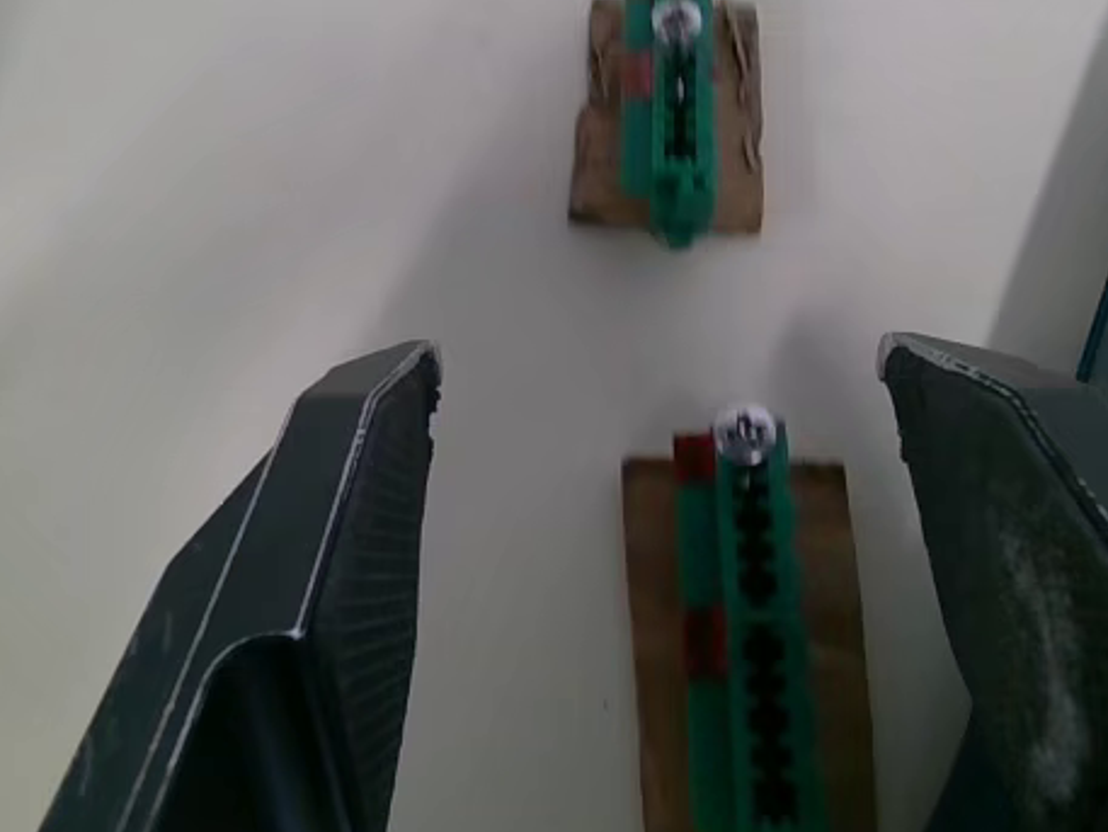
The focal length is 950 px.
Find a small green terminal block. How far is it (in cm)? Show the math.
Position in the image: (757, 794)
Opposite edges: (687, 658), (806, 646)
Span in the image = √((806 − 687)² + (658 − 646)²) = 120 px
Physical span ≈ 1.3 cm
Distance from the camera = focal length × physical span / span in the image = 950 × 1.3 / 120 = 10.3 cm
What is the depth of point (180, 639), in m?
0.060
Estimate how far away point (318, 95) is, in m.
0.150
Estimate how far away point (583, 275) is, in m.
0.137
